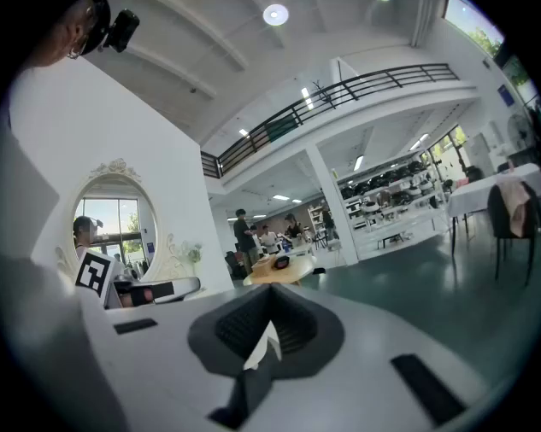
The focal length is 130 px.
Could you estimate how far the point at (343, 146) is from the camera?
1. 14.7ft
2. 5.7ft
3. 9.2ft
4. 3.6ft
3.
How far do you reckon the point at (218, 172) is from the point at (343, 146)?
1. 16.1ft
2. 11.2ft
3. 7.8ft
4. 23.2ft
2.
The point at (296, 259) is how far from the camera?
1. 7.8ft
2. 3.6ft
2.
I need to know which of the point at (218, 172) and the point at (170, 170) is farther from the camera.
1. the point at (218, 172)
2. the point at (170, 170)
1.
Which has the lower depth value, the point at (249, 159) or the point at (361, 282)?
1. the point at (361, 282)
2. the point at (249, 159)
1.
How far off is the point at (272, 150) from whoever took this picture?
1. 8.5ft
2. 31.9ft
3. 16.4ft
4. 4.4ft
1.
